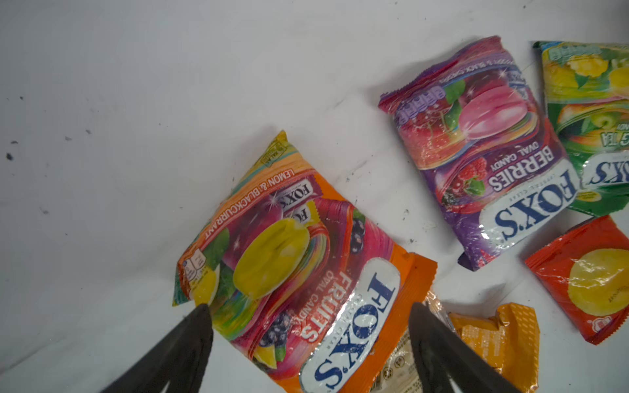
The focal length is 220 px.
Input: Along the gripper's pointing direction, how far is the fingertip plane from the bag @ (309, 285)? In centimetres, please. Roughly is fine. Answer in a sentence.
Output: Looking down the gripper's axis, the fingertips are behind the bag @ (309, 285) by 4 centimetres.
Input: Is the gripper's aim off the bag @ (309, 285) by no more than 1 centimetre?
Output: No.
